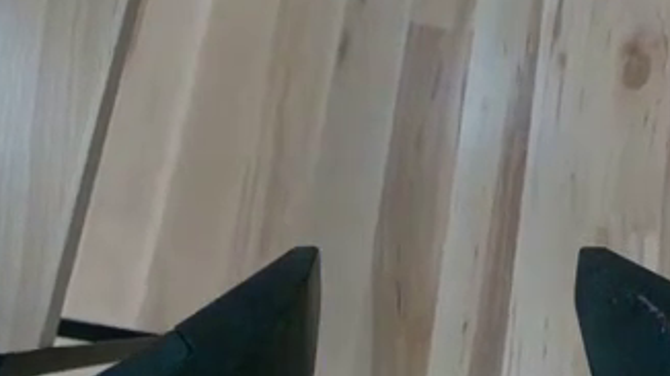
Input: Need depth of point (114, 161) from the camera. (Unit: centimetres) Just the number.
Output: 44.7
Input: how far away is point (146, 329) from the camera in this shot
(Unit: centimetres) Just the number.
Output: 42.5
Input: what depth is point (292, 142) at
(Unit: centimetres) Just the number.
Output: 43.7
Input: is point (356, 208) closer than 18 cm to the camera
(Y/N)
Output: N.
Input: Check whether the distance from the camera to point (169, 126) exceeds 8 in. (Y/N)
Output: Y.
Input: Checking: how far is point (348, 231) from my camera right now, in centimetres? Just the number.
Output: 42.3
